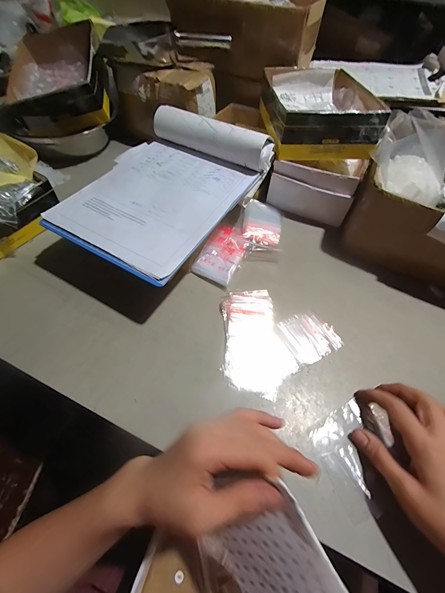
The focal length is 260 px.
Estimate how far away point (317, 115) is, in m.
0.47
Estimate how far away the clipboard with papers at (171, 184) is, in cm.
40.4
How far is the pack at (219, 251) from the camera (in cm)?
44.3
